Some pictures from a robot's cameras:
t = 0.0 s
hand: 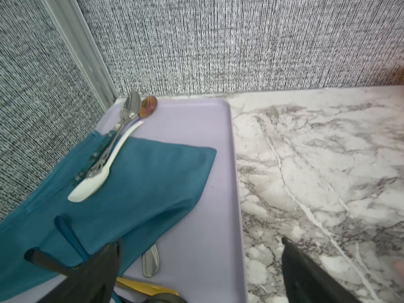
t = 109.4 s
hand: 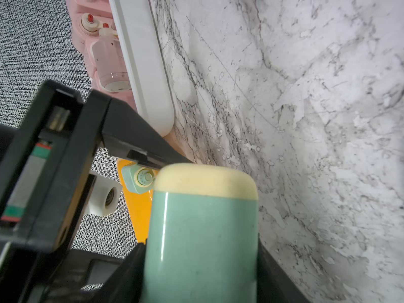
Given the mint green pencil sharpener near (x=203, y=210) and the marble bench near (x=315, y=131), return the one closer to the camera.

the mint green pencil sharpener

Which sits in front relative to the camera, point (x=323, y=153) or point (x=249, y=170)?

point (x=323, y=153)

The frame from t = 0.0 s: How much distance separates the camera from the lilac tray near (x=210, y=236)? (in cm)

around 20.3 centimetres

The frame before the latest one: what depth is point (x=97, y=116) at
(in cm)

around 41.6 centimetres

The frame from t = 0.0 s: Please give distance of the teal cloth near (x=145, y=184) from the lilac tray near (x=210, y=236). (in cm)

around 11.5 centimetres

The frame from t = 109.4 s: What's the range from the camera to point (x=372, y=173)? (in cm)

around 12.3 centimetres

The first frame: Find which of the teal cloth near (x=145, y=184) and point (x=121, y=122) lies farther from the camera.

point (x=121, y=122)

